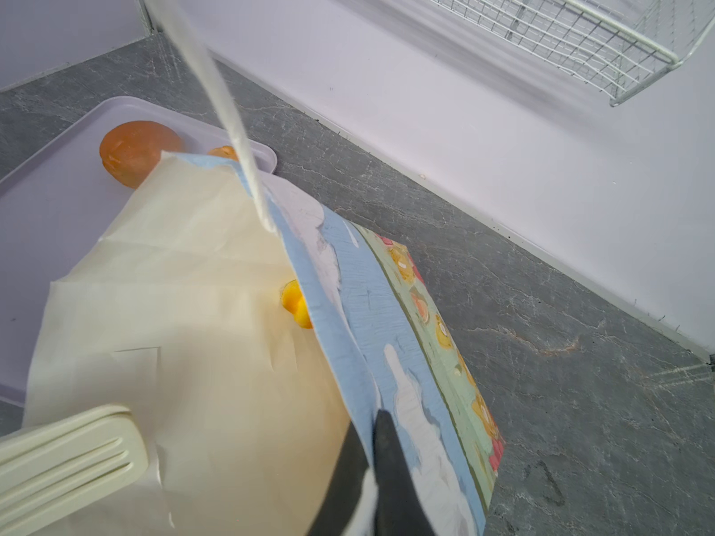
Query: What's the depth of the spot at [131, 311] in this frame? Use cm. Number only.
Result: 19.5
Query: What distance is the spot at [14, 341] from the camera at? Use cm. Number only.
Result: 30.6
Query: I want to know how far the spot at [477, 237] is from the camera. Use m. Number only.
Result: 0.482
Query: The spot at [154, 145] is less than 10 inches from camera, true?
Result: No
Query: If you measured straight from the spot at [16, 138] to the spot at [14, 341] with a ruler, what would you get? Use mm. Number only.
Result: 281
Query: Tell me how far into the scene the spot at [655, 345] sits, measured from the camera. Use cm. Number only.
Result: 45.2
